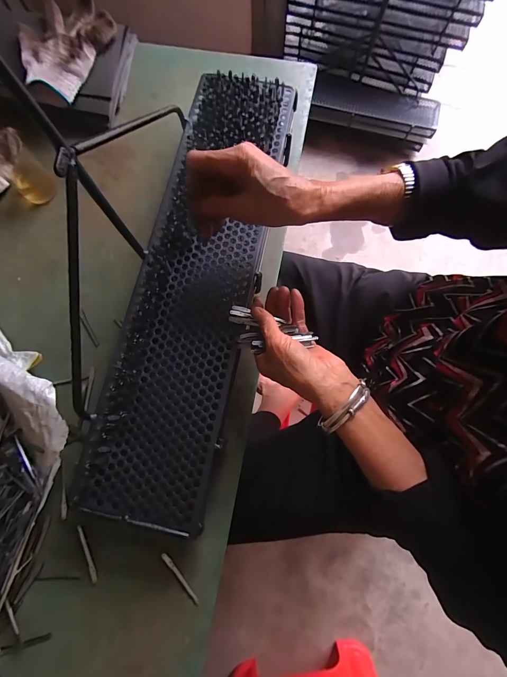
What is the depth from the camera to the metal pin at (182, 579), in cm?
36.3
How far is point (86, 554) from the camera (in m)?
0.36
